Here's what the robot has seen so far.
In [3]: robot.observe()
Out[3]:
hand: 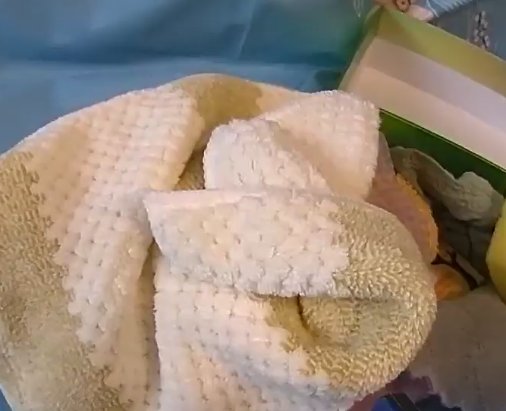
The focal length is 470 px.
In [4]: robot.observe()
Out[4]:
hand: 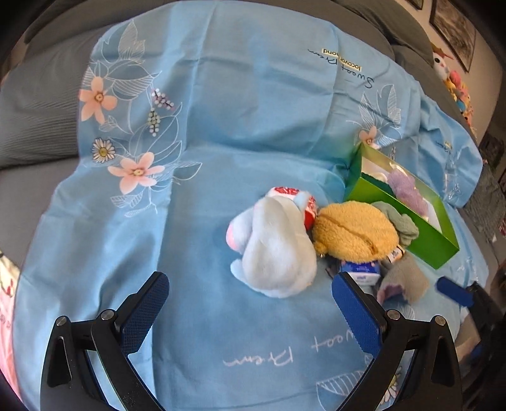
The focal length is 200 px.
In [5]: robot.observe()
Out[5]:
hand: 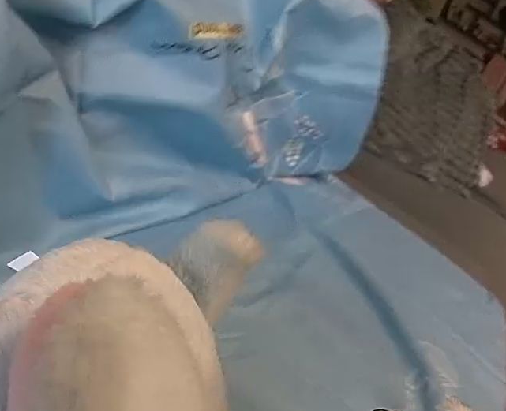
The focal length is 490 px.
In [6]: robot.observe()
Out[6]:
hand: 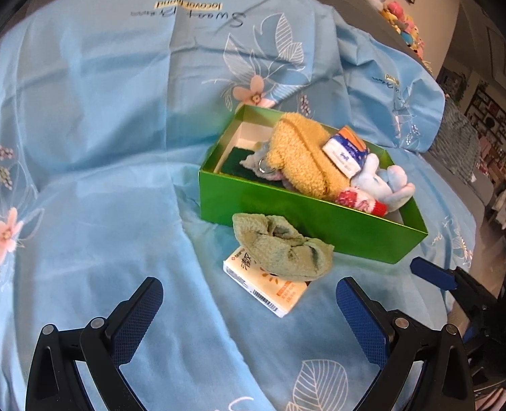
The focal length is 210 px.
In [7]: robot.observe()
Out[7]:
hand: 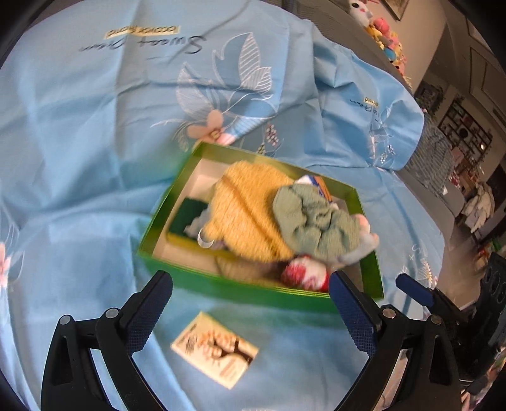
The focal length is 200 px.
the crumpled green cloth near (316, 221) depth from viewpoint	7.8in
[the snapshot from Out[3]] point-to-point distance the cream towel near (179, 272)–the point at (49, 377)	2.4in
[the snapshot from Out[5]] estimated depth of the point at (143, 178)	19.3in
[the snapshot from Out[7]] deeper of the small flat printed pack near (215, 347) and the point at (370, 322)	the small flat printed pack near (215, 347)
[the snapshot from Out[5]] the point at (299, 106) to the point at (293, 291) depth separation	7.8in
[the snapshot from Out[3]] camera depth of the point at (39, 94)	14.0in
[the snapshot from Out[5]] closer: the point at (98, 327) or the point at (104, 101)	the point at (98, 327)
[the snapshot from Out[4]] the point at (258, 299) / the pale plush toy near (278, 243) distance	3.2in
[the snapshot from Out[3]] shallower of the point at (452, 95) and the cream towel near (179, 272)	the cream towel near (179, 272)
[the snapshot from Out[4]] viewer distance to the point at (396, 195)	11.0in
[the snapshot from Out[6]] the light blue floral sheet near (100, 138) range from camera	9.2in
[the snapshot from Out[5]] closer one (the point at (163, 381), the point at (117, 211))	the point at (163, 381)
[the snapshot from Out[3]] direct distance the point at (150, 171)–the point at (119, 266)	1.5in
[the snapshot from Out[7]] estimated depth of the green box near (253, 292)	6.9in
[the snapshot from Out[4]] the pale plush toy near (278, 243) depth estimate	5.9in
